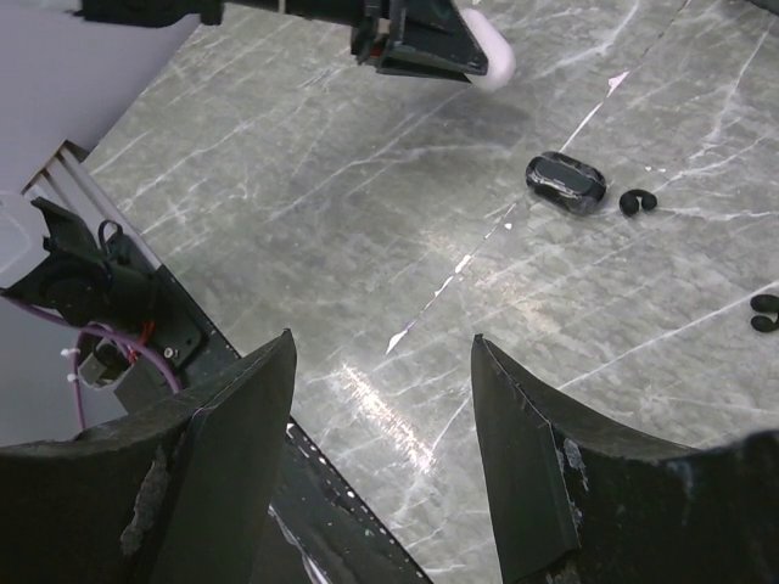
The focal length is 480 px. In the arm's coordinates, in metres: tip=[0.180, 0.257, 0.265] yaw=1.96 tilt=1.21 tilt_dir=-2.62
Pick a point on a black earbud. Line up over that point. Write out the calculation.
Black earbud: pixel (628, 201)
Going straight down, the gripper lands at: (505, 406)
Error right in the image ~ 0.109 m
Error up in the image ~ 0.155 m
Image right, in the arm's axes = (cos(yaw), sin(yaw)) = (cos(1.96), sin(1.96)) = (-0.379, 0.925)
Image up, in the arm's axes = (-sin(yaw), cos(yaw)) = (-0.925, -0.379)
Move = error right * image right + error up * image up = 0.109 * (-0.379, 0.925) + 0.155 * (-0.925, -0.379) = (-0.185, 0.042) m
New position = tip + move = (0.180, 0.257) + (-0.185, 0.042) = (-0.005, 0.299) m
Distance to move = sqrt((-0.185)**2 + 0.042**2) = 0.190 m
Lined up already (within 0.02 m)? 0.190 >= 0.02, so no
